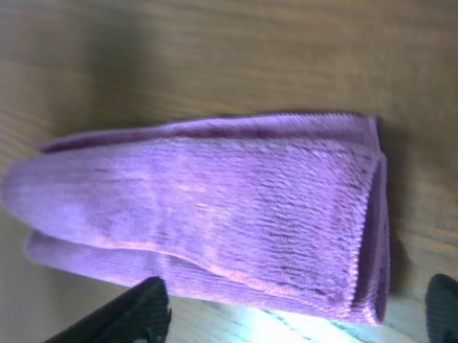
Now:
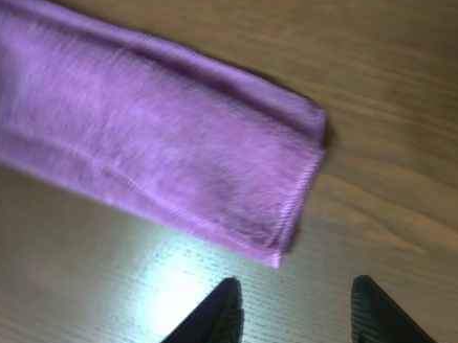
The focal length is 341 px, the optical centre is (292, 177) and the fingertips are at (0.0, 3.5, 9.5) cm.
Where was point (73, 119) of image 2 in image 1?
[138, 219]
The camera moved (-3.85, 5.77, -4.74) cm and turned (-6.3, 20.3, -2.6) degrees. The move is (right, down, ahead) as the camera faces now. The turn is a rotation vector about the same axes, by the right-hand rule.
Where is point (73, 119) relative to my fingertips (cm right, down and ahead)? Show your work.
In image 1: (138, 219)
Lens distortion: small
Corrected for the turn = (138, 219) rotated by (6.3, -20.3, 2.6) degrees = (-44, 175)
Parallax in x = -44 - 73 = -117 px
Pixels from centre = -44 - 292 = -336 px
Depth = (focal length · move right - pixels from centre · move ahead) / parallax = (341 · (-3.85) - (-336) · (-4.74)) / (-117) = (-1312.85 - 1592.64) / (-117) = -2905.49 / (-117) = 24.8 cm
Right of the camera ≈ -16.1 cm
Down from the camera ≈ -4.2 cm
Offset = (right, down, depth) - fingertips = (-16.1, -4.2, 24.8) - (0.0, 3.5, 9.5) = (-16.1, -7.7, 15.3) cm
Between the fingers? no
